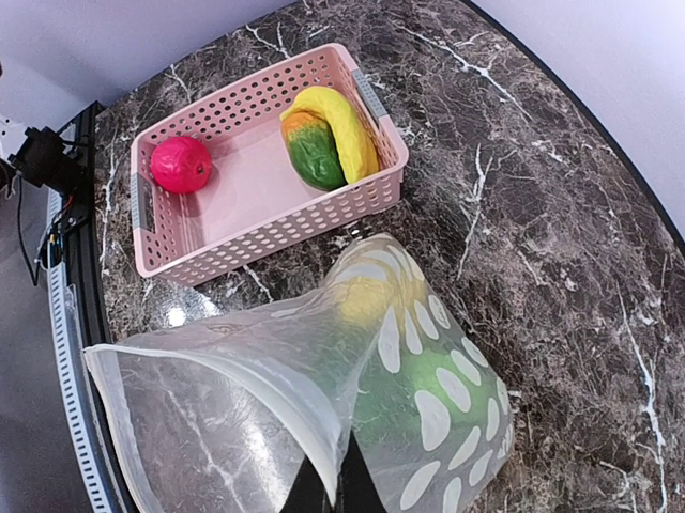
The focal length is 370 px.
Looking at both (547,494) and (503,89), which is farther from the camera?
(503,89)

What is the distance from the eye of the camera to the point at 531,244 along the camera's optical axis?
35.2 cm

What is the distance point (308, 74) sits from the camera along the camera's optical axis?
0.42m

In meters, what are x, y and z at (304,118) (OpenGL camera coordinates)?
(-0.033, 0.161, -0.402)

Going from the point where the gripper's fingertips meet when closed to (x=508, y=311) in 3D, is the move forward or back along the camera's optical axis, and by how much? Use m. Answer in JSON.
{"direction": "forward", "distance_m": 0.243}

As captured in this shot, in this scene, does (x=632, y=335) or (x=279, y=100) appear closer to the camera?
(x=632, y=335)

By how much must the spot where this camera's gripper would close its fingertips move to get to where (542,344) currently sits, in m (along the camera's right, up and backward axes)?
(0.209, -0.035, -0.225)

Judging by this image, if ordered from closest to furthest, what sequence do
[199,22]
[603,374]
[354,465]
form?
[354,465] < [603,374] < [199,22]

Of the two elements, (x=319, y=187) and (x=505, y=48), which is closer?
(x=319, y=187)

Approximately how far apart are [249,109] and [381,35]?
0.802 ft

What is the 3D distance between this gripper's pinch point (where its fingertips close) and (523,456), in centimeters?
30.3

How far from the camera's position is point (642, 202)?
1.096 feet

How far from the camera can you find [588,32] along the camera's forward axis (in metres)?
0.33

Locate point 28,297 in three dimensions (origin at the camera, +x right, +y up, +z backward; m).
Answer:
(-0.531, -0.071, -0.484)

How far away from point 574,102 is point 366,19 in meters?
0.35

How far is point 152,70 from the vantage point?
62.0 cm

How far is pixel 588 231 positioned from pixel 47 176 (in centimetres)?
75.4

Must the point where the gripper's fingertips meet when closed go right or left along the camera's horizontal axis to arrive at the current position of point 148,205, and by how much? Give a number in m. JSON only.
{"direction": "left", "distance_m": 0.217}

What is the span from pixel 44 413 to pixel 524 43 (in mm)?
937

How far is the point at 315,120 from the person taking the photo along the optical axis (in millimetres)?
402

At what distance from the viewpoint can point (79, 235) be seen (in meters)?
0.49

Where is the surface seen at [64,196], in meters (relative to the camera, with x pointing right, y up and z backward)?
(-0.465, 0.106, -0.514)

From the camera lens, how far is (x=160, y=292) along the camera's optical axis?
427 mm

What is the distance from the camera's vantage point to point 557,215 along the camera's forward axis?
0.35 metres

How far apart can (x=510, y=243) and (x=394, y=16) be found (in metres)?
0.42

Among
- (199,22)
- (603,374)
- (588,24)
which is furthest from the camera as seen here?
(199,22)

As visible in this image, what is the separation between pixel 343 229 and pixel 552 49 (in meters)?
0.41
